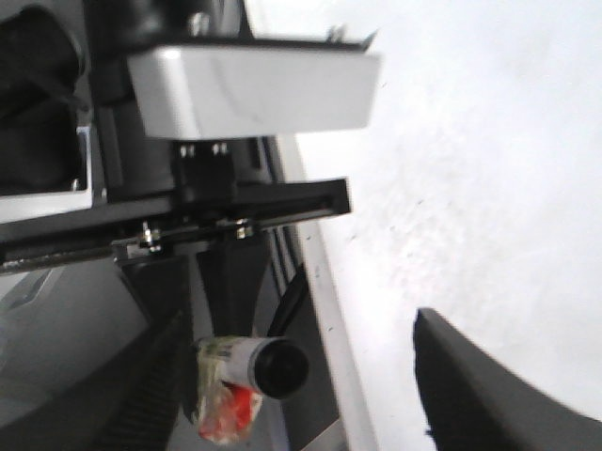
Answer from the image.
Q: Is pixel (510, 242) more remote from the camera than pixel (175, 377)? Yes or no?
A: Yes
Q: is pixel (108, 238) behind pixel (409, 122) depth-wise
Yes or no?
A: No
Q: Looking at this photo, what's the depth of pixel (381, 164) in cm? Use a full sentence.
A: Pixel (381, 164) sits 36.6 cm from the camera.
